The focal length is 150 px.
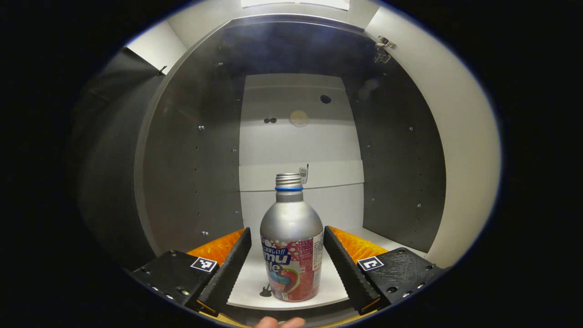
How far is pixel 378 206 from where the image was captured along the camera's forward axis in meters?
0.300

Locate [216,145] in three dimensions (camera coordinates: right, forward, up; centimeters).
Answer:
(-12.4, 22.0, 3.9)

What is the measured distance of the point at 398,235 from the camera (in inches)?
8.16

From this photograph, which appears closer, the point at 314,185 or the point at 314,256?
the point at 314,256

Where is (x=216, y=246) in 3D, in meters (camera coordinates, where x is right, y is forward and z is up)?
(-0.063, 0.095, -0.078)

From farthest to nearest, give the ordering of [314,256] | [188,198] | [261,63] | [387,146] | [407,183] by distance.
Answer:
[261,63] → [387,146] → [407,183] → [188,198] → [314,256]

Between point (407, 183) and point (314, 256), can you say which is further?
point (407, 183)

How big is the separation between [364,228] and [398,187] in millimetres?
200

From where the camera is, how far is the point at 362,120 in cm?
35.3

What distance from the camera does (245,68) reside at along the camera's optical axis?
353 millimetres

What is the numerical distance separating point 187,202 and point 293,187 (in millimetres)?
120

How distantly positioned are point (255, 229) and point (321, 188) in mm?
206

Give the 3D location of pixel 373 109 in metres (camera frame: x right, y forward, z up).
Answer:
(0.203, 0.289, 0.154)

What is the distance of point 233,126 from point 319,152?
22.5 cm

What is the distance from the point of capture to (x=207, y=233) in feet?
0.502

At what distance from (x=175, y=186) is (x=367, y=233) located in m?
0.428

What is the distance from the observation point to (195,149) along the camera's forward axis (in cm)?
15.5

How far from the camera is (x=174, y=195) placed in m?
0.108

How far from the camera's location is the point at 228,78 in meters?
0.248

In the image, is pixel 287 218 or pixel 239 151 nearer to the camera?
pixel 287 218

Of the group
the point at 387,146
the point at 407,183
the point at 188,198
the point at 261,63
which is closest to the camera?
the point at 188,198

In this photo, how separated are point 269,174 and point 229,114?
18.4cm

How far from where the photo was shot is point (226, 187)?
0.254 m
